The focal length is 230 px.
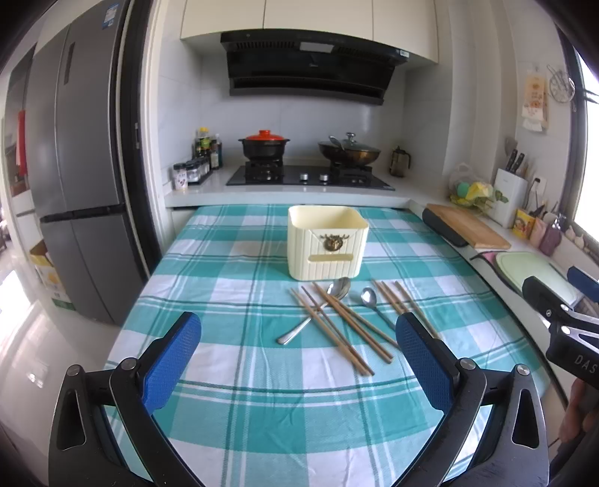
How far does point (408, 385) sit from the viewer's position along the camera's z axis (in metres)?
0.28

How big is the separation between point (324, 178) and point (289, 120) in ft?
1.76

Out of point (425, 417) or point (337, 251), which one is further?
point (337, 251)

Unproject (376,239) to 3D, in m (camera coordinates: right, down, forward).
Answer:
(0.240, -0.026, 0.678)

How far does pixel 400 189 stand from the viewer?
1.01 meters

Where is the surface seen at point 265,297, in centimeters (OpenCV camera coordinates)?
(-6.4, 9.8, 44.9)

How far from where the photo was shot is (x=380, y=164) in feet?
4.53

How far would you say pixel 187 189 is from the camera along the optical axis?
0.86m

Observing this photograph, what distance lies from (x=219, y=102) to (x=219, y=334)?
1.30 metres

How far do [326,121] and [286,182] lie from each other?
59.9cm

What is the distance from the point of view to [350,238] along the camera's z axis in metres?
0.46

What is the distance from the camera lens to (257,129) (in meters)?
1.23

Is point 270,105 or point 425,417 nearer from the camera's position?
point 425,417

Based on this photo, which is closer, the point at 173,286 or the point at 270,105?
the point at 173,286

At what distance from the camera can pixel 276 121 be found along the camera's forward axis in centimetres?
121.5

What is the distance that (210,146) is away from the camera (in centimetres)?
113.6

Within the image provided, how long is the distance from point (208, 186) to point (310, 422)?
914 mm

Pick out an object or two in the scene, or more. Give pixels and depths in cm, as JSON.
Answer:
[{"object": "bench", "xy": [232, 405], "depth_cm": 25.2}]
